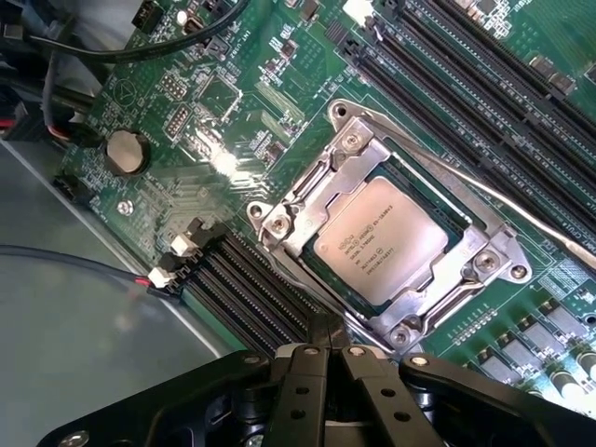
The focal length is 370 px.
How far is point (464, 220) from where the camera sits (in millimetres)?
139

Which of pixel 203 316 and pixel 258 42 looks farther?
pixel 203 316

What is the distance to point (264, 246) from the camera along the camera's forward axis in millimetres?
165

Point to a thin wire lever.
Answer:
(524, 212)

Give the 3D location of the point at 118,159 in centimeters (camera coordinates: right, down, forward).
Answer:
(-8.5, -3.2, 17.4)

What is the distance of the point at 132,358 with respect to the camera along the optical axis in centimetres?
15.4

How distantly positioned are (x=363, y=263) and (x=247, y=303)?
6.1 centimetres

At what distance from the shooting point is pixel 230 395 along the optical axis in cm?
8.9

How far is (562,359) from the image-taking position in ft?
0.468

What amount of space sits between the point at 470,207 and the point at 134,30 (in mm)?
164

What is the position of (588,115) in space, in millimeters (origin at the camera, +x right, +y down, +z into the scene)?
(101, -39, 126)

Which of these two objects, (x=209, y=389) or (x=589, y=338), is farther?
(x=589, y=338)

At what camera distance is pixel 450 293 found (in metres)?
0.144

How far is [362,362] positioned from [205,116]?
0.402 feet

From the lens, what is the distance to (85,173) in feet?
0.611

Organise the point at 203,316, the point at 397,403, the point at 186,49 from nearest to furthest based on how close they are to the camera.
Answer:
the point at 397,403 < the point at 186,49 < the point at 203,316

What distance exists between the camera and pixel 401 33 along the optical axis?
133 mm

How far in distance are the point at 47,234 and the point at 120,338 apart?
2.29 inches
